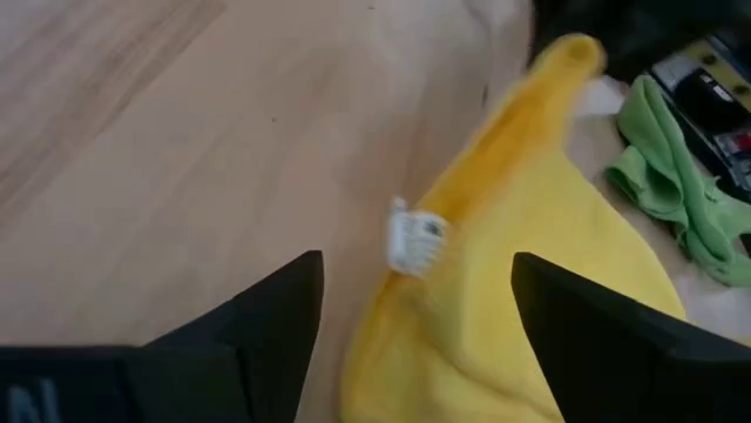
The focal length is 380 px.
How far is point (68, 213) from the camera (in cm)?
8.8
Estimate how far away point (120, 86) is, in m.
0.107
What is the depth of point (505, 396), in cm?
13.8
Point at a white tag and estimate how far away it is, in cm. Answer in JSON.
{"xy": [413, 239], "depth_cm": 12.7}
